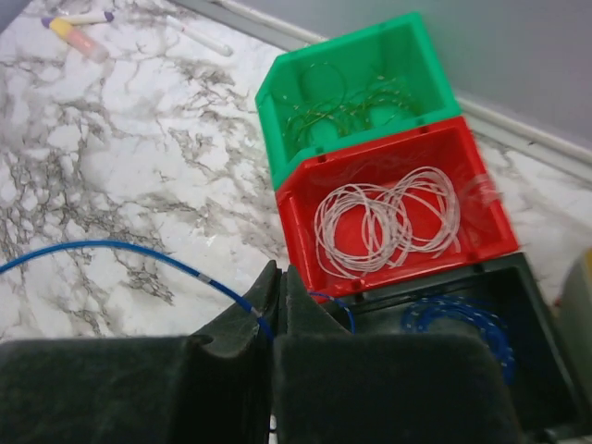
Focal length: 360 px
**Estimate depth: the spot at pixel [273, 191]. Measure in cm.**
40.4 cm

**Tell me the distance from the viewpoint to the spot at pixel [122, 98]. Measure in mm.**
492 mm

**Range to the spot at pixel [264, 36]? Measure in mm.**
478 mm

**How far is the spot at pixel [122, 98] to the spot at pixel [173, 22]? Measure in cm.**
13.3 cm

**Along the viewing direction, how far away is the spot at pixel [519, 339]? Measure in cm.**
28.3 cm

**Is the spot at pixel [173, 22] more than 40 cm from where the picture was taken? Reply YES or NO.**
YES

